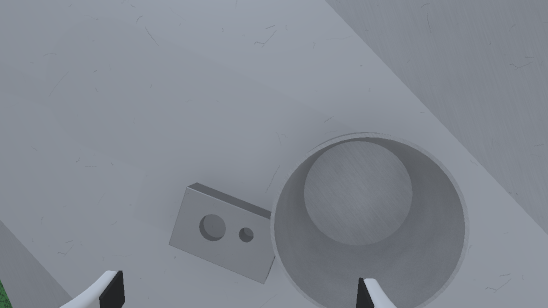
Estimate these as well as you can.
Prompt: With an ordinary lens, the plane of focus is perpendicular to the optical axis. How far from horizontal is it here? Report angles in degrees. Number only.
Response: 10

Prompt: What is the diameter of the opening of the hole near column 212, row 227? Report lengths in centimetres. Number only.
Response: 1.8

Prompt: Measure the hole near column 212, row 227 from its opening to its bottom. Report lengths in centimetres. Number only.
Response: 0.9

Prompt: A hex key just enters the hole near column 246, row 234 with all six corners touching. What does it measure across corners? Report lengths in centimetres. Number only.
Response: 1.0

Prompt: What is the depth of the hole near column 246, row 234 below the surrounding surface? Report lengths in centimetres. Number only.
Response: 1.4

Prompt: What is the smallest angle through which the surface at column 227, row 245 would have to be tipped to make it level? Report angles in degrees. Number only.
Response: 0

